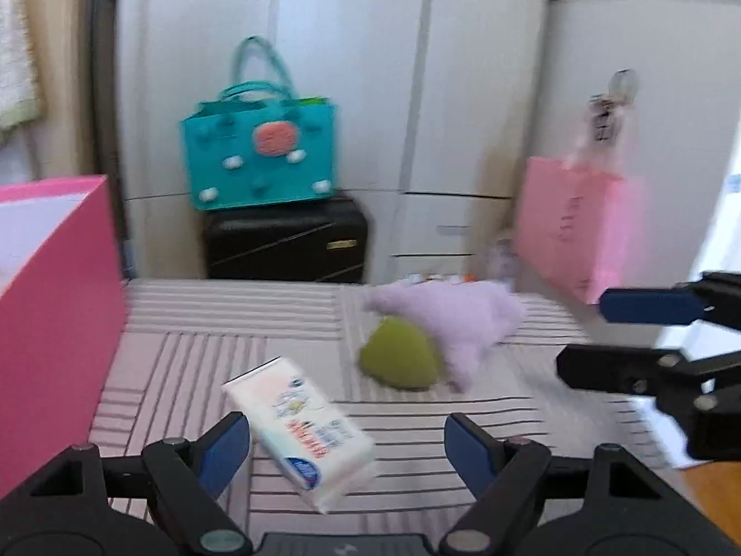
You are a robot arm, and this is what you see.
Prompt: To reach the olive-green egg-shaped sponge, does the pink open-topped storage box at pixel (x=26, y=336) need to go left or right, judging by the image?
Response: right

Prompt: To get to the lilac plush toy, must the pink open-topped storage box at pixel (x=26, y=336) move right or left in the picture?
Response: right

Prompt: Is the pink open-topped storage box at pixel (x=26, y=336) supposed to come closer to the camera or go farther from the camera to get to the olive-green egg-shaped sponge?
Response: farther

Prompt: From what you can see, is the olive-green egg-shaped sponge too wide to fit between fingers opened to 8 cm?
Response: No.

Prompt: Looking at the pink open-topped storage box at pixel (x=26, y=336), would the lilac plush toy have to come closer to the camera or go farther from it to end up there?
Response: closer

